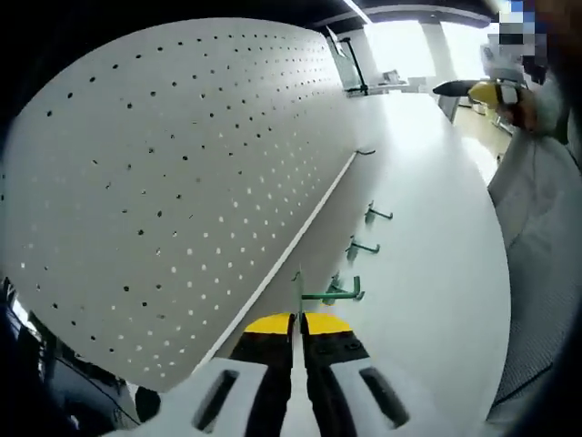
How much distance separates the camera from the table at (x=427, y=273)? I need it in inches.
Its depth is about 8 inches.

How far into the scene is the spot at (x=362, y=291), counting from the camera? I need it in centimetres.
Approximately 22 centimetres.

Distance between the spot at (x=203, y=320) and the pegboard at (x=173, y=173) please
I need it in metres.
~0.17 metres

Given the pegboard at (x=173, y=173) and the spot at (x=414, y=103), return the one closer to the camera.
That would be the pegboard at (x=173, y=173).

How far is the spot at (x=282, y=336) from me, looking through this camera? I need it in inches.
It's about 3 inches away.

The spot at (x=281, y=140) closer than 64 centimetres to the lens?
Yes

